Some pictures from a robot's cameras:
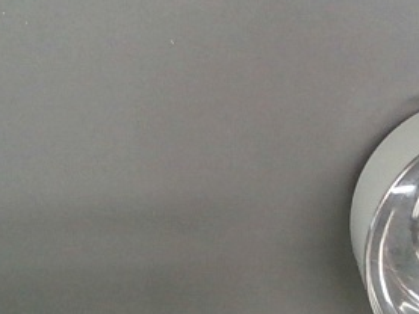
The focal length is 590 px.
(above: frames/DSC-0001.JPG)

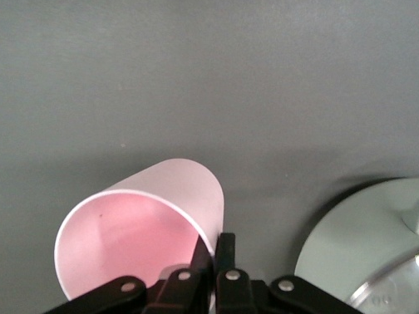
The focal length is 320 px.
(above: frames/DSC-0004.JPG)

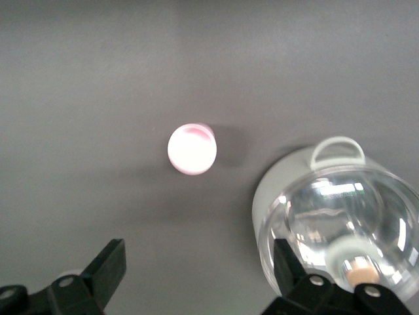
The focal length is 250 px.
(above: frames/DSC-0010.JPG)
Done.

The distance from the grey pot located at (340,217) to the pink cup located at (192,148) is 29 cm.
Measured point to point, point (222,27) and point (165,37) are 10 cm apart.
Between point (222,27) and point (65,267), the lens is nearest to point (222,27).
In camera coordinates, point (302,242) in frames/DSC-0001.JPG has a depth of 61 cm.
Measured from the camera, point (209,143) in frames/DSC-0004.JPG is 35 cm away.
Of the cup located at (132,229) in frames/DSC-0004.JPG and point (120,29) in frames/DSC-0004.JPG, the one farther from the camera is point (120,29) in frames/DSC-0004.JPG.
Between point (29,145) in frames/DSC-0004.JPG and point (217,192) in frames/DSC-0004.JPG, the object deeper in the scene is point (29,145) in frames/DSC-0004.JPG.
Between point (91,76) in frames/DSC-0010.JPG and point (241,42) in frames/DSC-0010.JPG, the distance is 28 cm.
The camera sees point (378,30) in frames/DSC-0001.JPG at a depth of 55 cm.
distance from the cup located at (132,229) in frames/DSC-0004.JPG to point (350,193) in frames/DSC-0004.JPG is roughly 25 cm
